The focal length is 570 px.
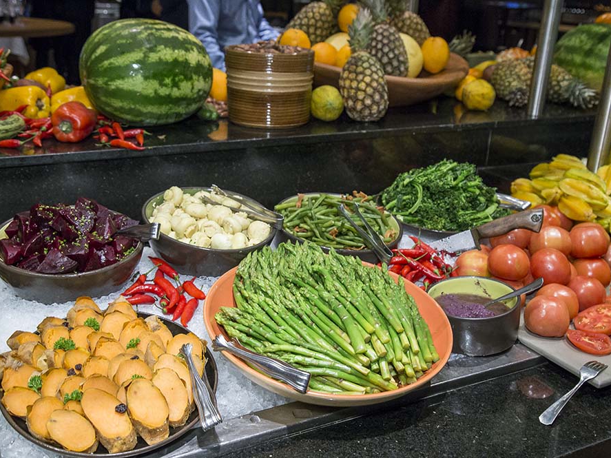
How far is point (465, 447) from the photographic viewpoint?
1501 mm

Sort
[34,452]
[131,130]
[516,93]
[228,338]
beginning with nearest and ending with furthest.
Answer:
1. [34,452]
2. [228,338]
3. [131,130]
4. [516,93]

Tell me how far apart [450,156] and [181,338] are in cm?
222

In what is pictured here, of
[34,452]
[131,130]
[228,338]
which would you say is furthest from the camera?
[131,130]

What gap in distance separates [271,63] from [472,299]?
4.86 ft

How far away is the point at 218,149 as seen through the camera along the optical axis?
8.66 ft

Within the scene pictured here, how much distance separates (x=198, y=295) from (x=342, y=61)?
1.79 meters

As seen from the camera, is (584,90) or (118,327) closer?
(118,327)

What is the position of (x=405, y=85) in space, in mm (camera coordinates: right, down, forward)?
(559, -802, 3211)

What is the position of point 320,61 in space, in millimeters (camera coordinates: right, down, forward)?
(87, -962, 3300)

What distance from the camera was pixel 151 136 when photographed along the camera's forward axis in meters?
2.68

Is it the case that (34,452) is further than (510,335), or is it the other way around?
(510,335)

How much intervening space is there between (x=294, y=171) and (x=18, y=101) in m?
1.33

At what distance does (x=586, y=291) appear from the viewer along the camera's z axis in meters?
2.05

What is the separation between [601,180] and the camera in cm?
266

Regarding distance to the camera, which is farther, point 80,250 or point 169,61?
point 169,61

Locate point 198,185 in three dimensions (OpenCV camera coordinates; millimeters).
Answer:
(-507, -205, 2710)

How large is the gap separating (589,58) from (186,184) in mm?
2718

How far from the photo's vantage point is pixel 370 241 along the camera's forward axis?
2241 millimetres

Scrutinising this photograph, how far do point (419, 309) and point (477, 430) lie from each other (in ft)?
1.32

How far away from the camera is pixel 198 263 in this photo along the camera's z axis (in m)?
2.13

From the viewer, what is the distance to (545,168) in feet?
9.86

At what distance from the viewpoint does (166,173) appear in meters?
2.62
